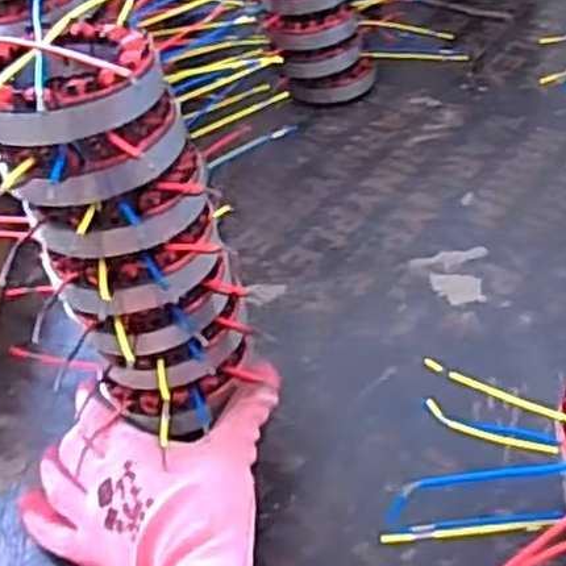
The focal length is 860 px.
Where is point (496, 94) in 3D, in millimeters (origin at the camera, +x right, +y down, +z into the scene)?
(199, -175, 773)

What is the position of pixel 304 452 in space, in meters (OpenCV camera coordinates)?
(0.015, 0.098, 0.536)

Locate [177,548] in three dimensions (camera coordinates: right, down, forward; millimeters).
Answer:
(-48, 123, 444)

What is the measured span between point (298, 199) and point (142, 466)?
29.8cm

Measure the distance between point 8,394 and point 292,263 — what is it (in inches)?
8.26

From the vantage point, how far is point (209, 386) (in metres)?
0.502

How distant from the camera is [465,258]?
63.1 centimetres

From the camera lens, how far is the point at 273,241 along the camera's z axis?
67.5cm

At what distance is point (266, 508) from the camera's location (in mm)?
517

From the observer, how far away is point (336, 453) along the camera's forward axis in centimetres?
53.3

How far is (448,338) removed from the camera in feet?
1.892

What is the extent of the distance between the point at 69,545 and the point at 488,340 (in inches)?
10.79

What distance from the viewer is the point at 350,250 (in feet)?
2.149

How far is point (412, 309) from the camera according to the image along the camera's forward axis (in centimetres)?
60.1

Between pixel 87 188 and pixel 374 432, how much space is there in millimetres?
236

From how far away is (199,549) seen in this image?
0.438m
